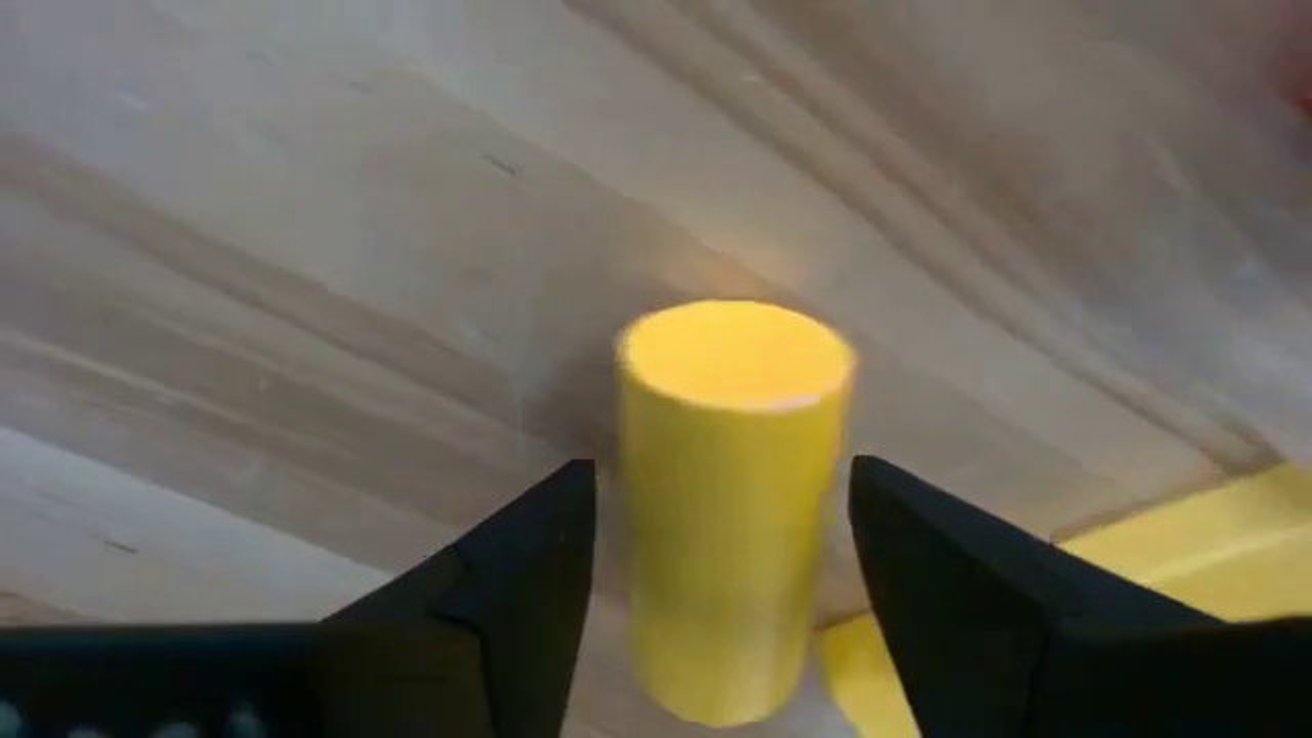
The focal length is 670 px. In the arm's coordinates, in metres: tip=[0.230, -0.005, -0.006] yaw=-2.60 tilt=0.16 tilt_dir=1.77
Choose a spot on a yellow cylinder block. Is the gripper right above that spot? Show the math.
Yellow cylinder block: at (732, 493)
Where the gripper would land: (733, 484)
Offset right in the image ≈ -0.002 m
Offset up in the image ≈ 0.013 m
Image right, in the arm's axes = (cos(yaw), sin(yaw)) = (cos(-2.60), sin(-2.60)) = (-0.857, -0.516)
Image up, in the arm's axes = (-sin(yaw), cos(yaw)) = (0.516, -0.857)
Move = offset right × image right + offset up × image up = -0.002 × (-0.857, -0.516) + 0.013 × (0.516, -0.857) = (0.008, -0.010) m
Target = tip + move = (0.230, -0.005) + (0.008, -0.010) = (0.238, -0.015) m
Length of the move = √(0.008² + (-0.010)²) = 0.013 m
Lined up (within 0.02 m)? 0.013 < 0.02, so yes
